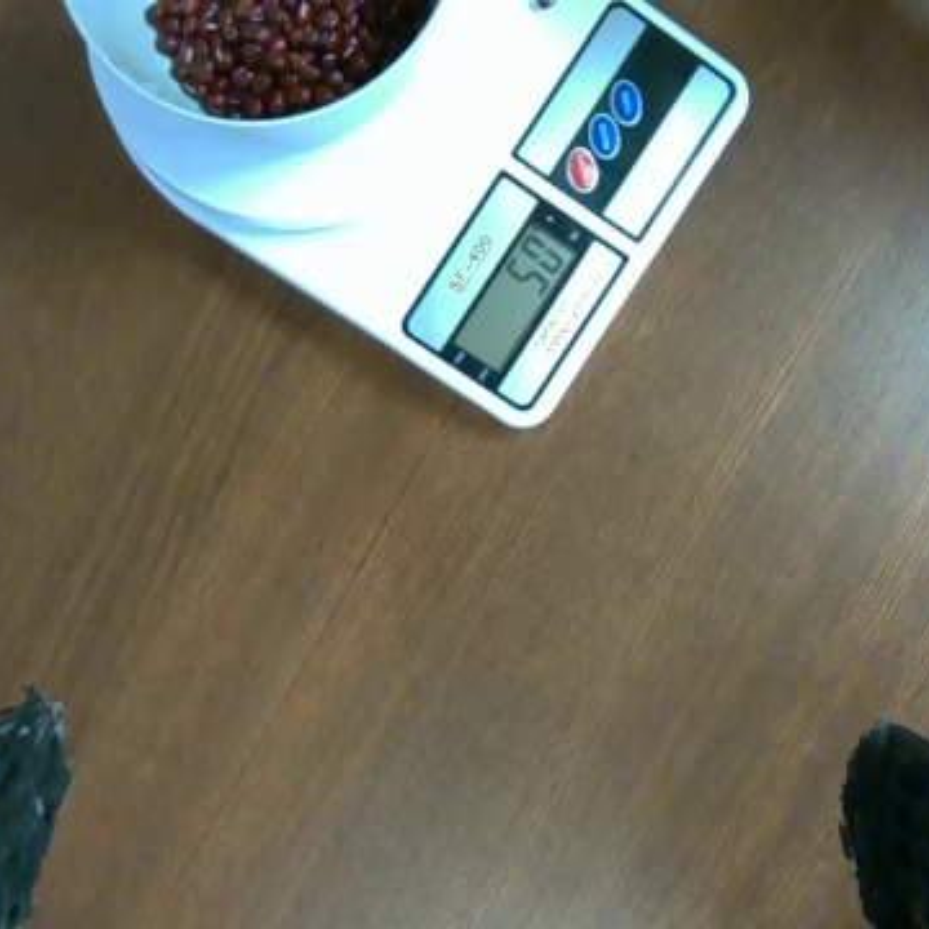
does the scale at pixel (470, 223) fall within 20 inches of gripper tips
Yes.
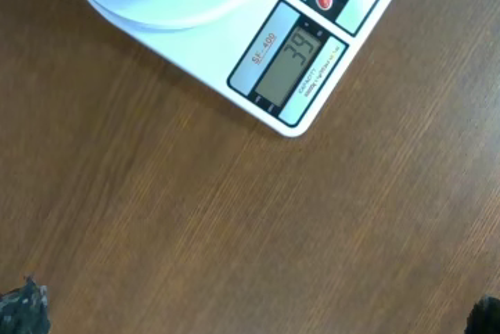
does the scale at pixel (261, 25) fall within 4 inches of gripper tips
No.
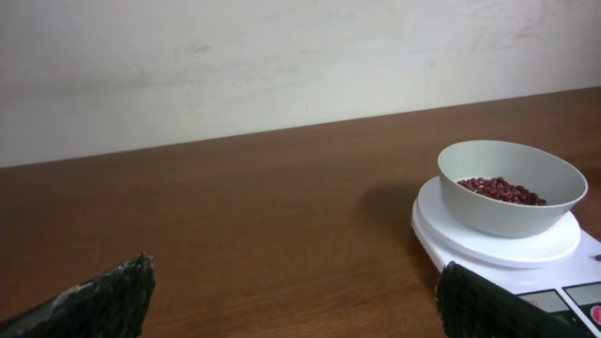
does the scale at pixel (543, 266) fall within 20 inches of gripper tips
Yes.
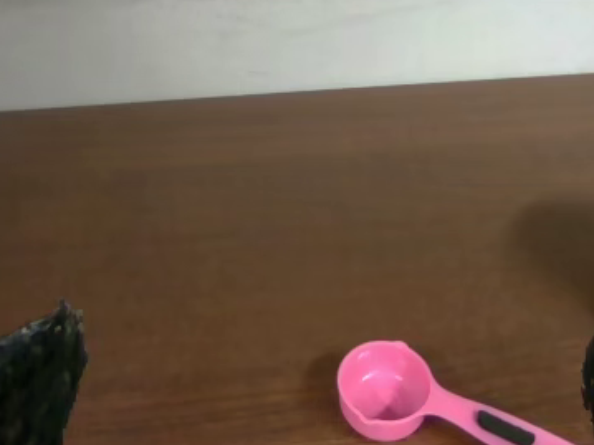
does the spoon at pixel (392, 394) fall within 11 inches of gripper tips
Yes.
